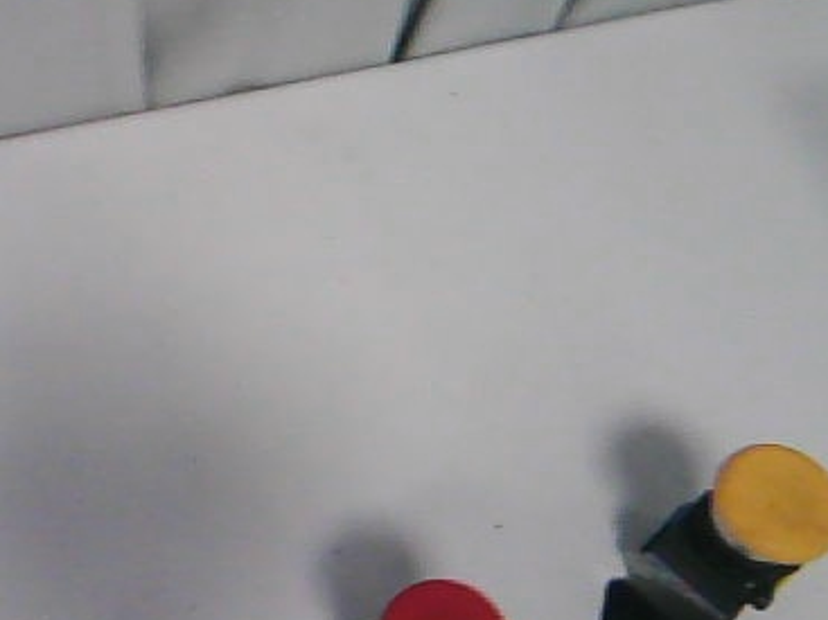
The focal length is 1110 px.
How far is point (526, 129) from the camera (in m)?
0.496
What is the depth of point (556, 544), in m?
0.404
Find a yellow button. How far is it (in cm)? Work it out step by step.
Location: (774, 501)
Endpoints: (772, 559), (784, 447)
Size in pixels = √((784 − 772)² + (559 − 447)²) = 113 px
Real size ≈ 3.6 cm
Depth = focal length × real size / size in pixels = 1110 × 3.6 / 113 = 35.4 cm
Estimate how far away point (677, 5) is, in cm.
53.4
